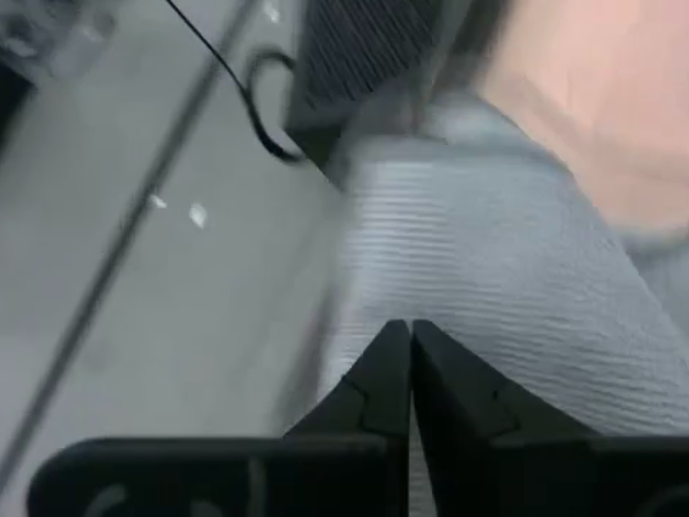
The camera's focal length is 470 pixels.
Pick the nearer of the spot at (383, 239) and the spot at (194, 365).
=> The spot at (383, 239).
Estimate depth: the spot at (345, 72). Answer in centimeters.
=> 62.0 centimeters.
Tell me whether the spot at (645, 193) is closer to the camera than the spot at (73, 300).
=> Yes.
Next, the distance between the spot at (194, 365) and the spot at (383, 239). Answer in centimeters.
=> 131.6 centimeters.
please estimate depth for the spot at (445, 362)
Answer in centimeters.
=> 8.1 centimeters.
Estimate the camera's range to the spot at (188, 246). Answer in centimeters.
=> 144.4 centimeters.
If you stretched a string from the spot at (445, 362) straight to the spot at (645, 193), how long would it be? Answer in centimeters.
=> 16.6 centimeters.
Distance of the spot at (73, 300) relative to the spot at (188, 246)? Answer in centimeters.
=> 46.6 centimeters.
